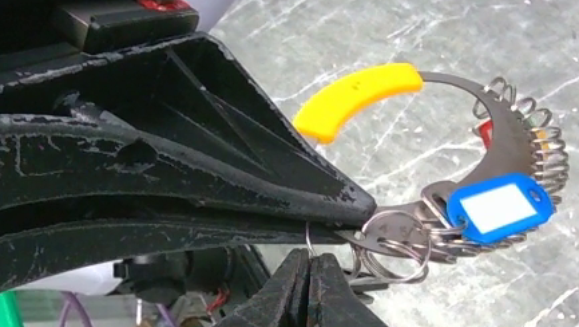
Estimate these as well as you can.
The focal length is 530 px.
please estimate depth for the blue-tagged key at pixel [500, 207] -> 7.2 in.
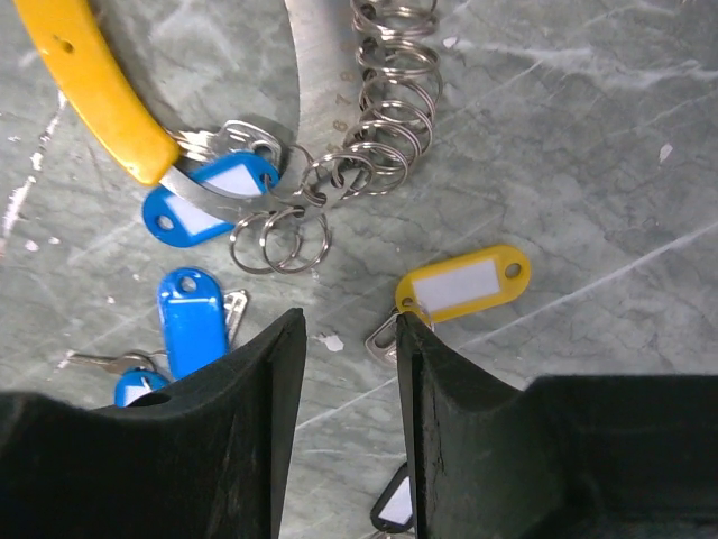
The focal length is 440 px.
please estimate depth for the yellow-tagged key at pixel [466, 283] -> 6.1 in.
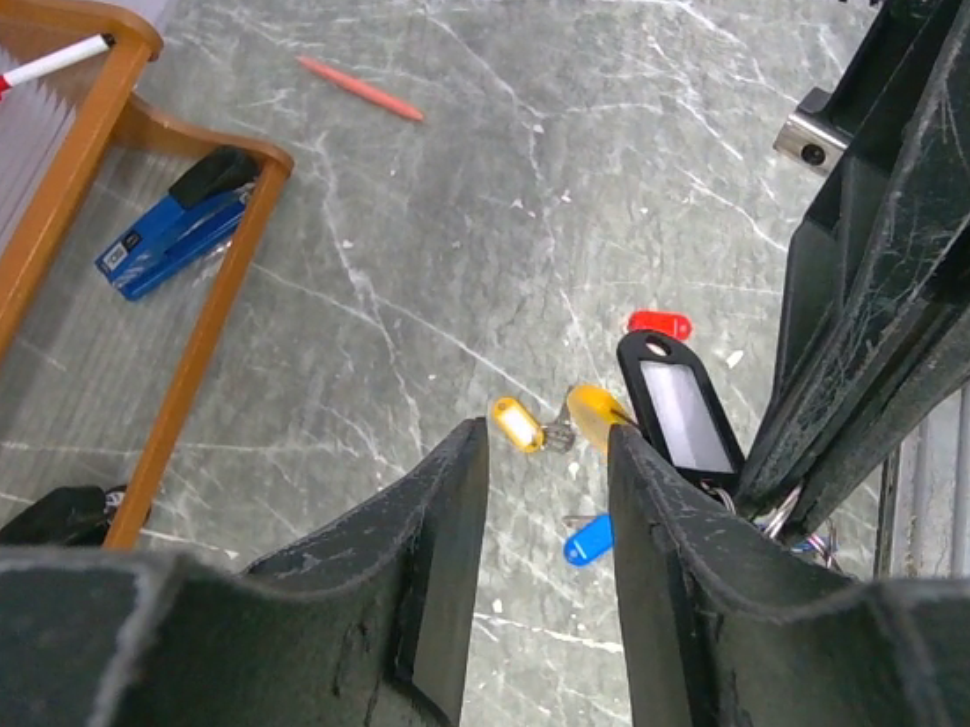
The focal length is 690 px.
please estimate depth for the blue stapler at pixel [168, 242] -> 21.6 in.
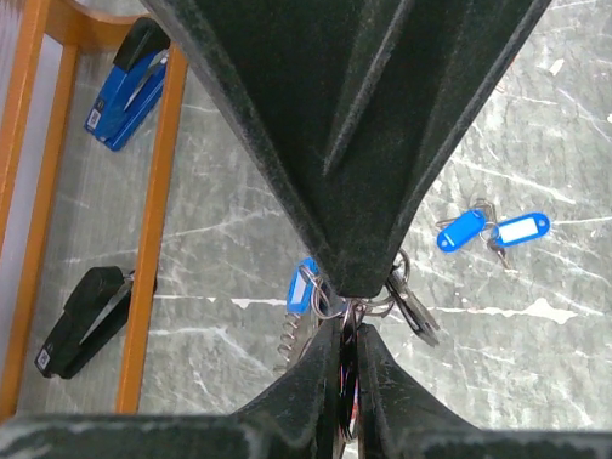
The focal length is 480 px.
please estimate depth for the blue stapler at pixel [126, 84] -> 20.8 in.
